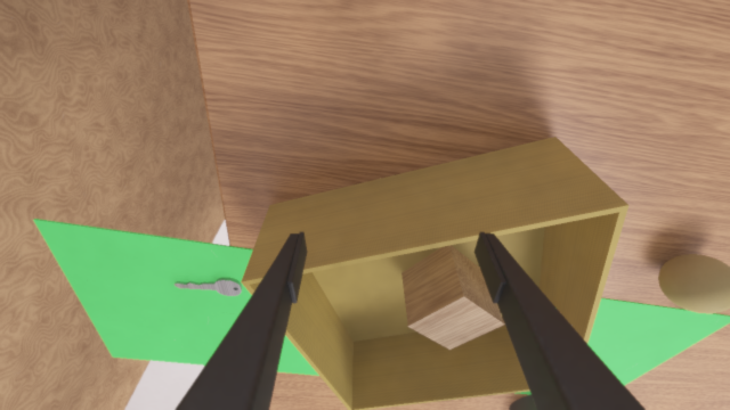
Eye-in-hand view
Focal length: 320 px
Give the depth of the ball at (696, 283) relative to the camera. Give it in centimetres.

around 22.0 cm

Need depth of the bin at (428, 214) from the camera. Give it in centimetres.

around 16.2 cm

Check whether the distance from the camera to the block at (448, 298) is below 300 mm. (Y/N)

Y

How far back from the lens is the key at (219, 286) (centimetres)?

around 26.1 cm

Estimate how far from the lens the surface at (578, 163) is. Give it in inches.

around 6.3 in

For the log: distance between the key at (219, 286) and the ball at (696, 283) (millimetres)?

around 355 mm

